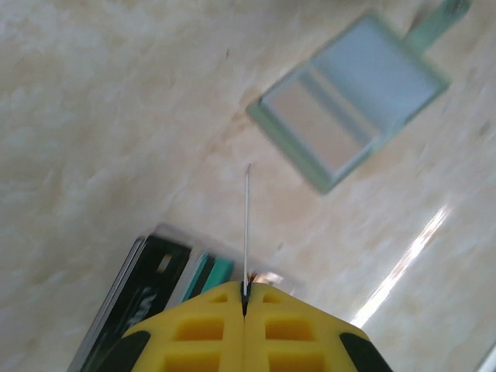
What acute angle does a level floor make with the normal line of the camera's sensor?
About 79°

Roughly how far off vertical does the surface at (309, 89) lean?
About 84°

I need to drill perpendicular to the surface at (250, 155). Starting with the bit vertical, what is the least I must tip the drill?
About 0°

